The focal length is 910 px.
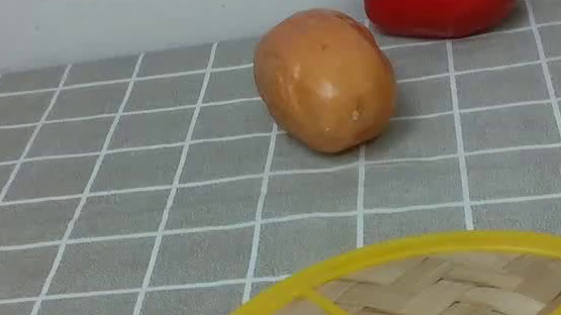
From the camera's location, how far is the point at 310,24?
43.2 centimetres

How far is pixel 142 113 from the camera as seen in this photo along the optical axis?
0.503 m

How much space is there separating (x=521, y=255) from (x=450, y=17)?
18.6 centimetres

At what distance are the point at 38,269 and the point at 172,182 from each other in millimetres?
77

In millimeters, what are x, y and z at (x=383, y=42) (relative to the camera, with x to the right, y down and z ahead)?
(57, -64, 516)

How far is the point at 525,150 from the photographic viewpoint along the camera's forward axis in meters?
0.409

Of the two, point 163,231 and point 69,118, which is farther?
point 69,118

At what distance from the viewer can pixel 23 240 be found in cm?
42.2

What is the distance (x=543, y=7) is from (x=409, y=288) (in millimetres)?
244

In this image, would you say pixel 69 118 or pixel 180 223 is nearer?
pixel 180 223

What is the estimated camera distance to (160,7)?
1.833 ft

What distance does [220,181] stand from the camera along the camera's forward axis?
434mm

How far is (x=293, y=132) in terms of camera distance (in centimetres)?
43.3

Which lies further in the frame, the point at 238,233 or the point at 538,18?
the point at 538,18

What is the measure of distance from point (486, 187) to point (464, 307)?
0.085 metres

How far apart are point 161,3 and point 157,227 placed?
0.625ft

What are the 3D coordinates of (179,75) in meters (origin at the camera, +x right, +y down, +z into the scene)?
(-0.058, -0.047, 0.531)

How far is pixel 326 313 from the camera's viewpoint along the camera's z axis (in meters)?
0.333

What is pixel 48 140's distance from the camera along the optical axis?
1.627 ft

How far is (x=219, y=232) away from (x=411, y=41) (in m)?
0.179

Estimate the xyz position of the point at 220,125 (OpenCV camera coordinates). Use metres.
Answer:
(-0.031, -0.016, 0.476)
